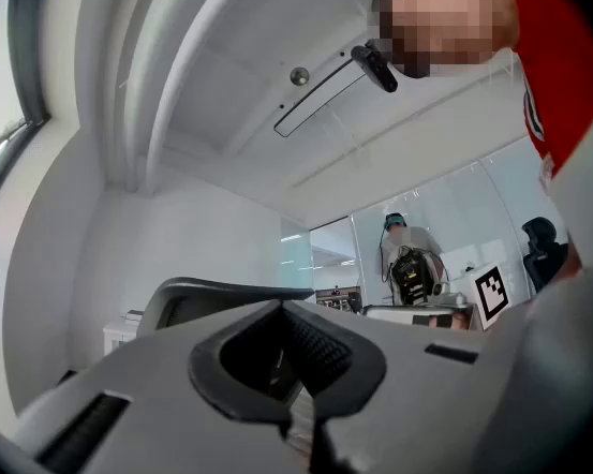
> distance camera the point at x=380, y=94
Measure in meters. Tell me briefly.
About 1.82 m.
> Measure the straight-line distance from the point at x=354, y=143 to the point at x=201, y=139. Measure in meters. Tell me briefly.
About 2.58 m.
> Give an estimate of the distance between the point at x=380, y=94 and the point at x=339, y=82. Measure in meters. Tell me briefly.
Somewhere around 1.05 m.
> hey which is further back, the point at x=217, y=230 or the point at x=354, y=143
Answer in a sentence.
The point at x=354, y=143 lies farther out.
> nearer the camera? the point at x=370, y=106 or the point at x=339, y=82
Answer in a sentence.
It's the point at x=339, y=82.
